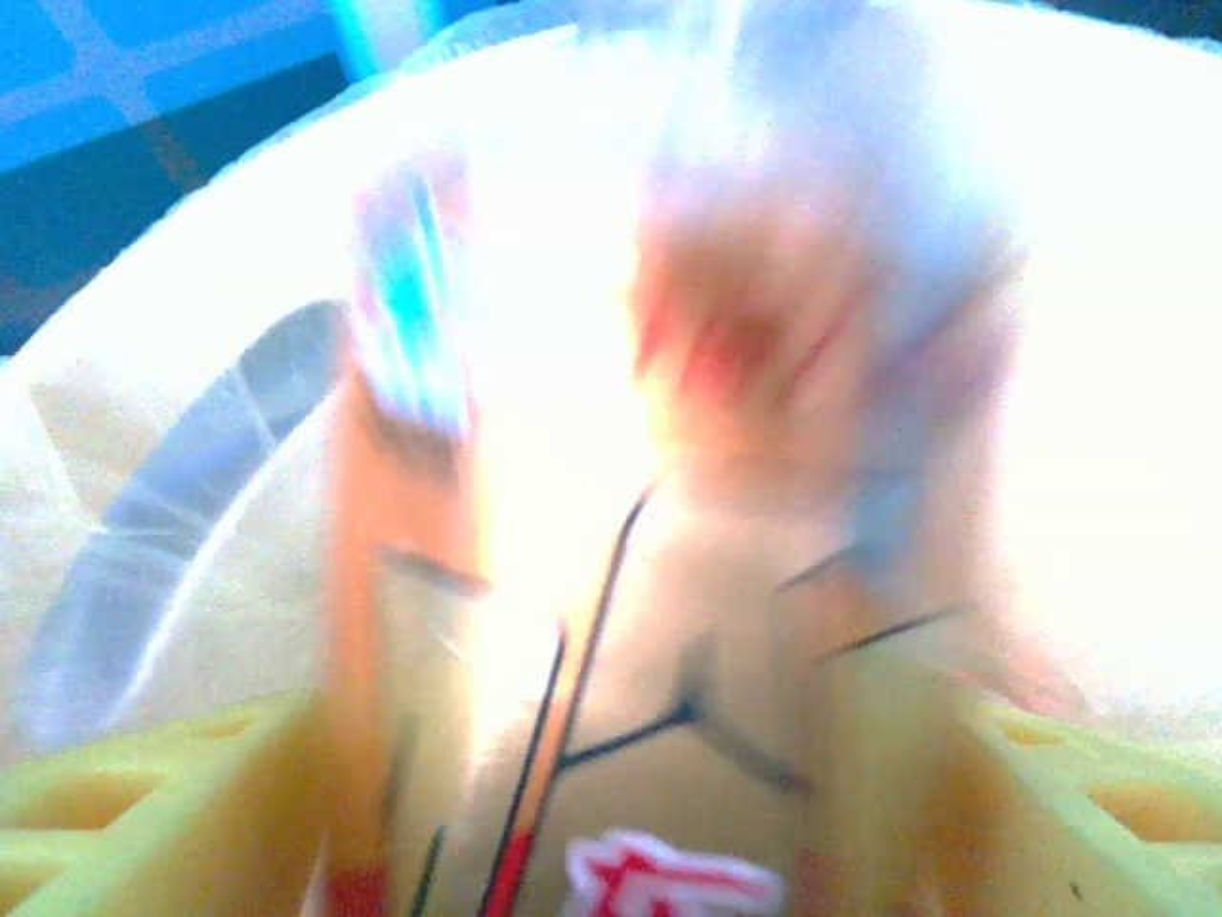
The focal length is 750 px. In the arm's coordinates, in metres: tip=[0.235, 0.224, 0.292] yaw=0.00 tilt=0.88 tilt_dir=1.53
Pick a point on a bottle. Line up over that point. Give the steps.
Bottle: pixel (652, 497)
Where the gripper would land: (615, 738)
Gap right in the picture ≈ 0.006 m
Gap up in the picture ≈ 0.039 m
Picture right, in the arm's axes = (cos(yaw), sin(yaw)) = (cos(0.00), sin(0.00)) = (1.000, 0.000)
Picture up, in the arm's axes = (-sin(yaw), cos(yaw)) = (0.000, 1.000)
Move = gap right × picture right + gap up × picture up = 0.006 × (1.000, 0.000) + 0.039 × (0.000, 1.000) = (0.006, 0.039) m
Target = tip + move = (0.235, 0.224) + (0.006, 0.039) = (0.241, 0.263) m
Distance to move = √(0.006² + 0.039²) = 0.039 m
Already lined up (within 0.02 m)? 0.039 ≥ 0.02, so no
